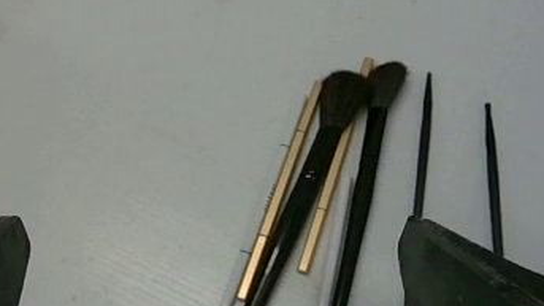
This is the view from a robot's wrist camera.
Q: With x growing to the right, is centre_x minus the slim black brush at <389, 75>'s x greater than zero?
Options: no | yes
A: no
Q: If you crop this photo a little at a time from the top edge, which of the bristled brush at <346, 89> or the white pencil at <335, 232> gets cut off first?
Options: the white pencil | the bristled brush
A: the bristled brush
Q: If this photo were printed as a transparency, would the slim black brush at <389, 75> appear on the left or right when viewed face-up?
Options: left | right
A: right
